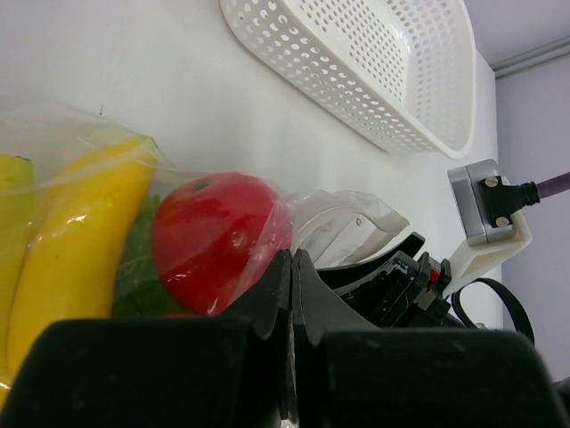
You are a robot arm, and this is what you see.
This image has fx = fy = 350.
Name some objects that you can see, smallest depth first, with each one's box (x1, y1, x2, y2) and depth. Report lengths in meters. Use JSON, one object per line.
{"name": "yellow vegetable", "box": [8, 137, 155, 375], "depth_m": 0.158}
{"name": "yellow vegetable", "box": [0, 155, 35, 407], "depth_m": 0.163}
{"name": "red tomato", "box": [151, 173, 291, 315], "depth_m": 0.185}
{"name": "green leafy vegetable", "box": [112, 195, 185, 317], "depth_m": 0.202}
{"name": "white plastic basket", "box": [220, 0, 476, 158], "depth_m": 0.484}

